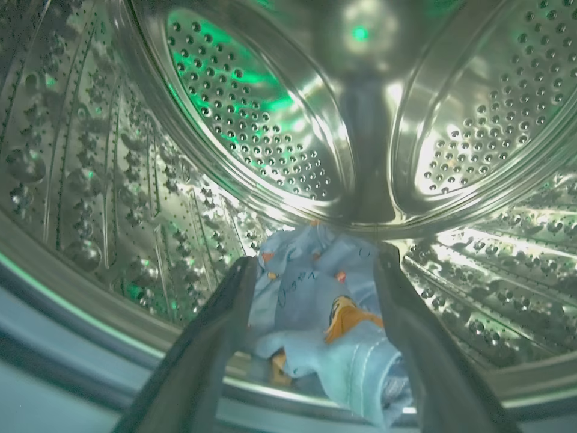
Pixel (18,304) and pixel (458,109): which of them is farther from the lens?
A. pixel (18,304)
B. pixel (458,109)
B
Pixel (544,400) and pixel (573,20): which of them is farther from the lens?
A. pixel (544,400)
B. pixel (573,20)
B
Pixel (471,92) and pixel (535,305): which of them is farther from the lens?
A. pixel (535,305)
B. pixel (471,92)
B
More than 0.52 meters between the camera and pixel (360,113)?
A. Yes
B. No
B
